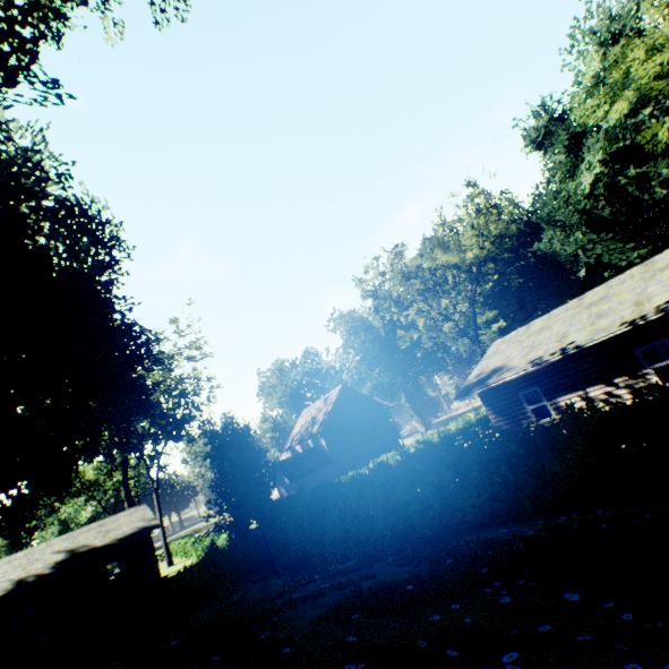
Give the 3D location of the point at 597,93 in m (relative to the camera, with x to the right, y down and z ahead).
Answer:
(31.55, -28.95, 45.41)

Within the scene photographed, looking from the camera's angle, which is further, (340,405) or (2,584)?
(340,405)

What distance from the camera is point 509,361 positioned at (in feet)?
60.0

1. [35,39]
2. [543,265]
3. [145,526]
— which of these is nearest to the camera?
[35,39]

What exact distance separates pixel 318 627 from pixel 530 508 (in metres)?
6.67

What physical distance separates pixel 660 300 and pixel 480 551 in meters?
13.1

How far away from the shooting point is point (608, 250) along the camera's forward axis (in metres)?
52.2

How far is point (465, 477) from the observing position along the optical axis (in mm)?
9552

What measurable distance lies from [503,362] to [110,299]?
1851cm

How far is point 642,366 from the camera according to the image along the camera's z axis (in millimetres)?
13960

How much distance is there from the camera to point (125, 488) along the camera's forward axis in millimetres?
36792

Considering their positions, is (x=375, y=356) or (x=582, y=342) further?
(x=375, y=356)

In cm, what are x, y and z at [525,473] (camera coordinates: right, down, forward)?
(423, 310, 807)

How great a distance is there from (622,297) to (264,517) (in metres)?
19.7

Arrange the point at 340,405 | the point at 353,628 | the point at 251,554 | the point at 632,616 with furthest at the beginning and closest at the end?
1. the point at 340,405
2. the point at 251,554
3. the point at 353,628
4. the point at 632,616

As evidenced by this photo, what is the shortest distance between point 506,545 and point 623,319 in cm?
1256

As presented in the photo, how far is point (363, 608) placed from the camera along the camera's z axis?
11.8 feet

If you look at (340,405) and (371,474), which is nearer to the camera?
(371,474)

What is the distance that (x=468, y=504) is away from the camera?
380 inches

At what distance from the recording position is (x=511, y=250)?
204ft

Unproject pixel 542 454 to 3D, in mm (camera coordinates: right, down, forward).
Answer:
(4465, 2597, 7847)

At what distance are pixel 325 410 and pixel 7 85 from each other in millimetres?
37973

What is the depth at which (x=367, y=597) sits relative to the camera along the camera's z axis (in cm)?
416
